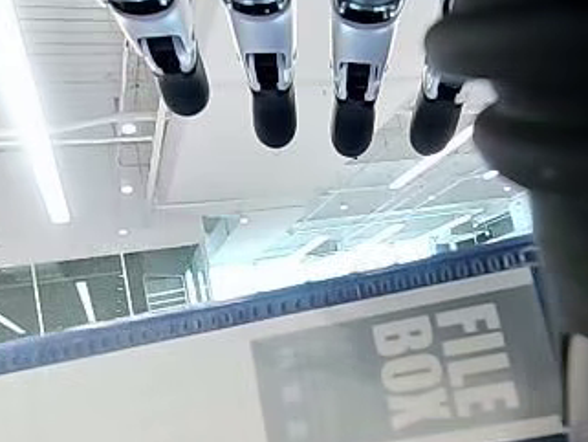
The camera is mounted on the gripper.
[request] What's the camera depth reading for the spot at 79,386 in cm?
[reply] 10.6
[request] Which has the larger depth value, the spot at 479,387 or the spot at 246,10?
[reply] spot at 246,10
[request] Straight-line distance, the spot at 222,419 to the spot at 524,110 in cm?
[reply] 7.3
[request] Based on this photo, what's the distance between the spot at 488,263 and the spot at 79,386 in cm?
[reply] 7.9
